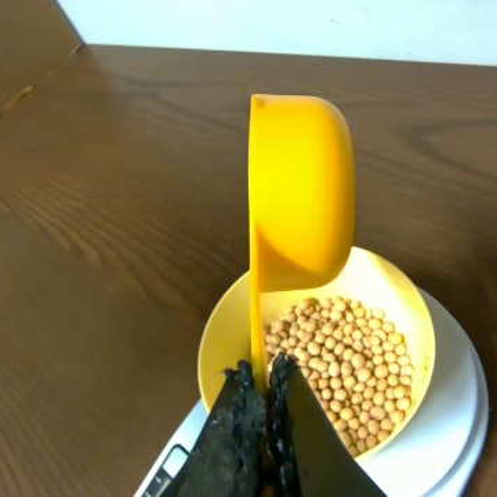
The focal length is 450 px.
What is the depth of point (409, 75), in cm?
45.1
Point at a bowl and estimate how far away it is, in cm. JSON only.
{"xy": [372, 282], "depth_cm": 24.7}
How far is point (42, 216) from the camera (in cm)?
53.8
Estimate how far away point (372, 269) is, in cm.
24.0
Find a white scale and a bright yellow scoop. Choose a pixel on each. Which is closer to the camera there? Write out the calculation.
White scale: at (424, 464), depth: about 21.2 cm
Bright yellow scoop: at (301, 163), depth: about 10.5 cm
Comparison: 10.5 < 21.2
Answer: bright yellow scoop
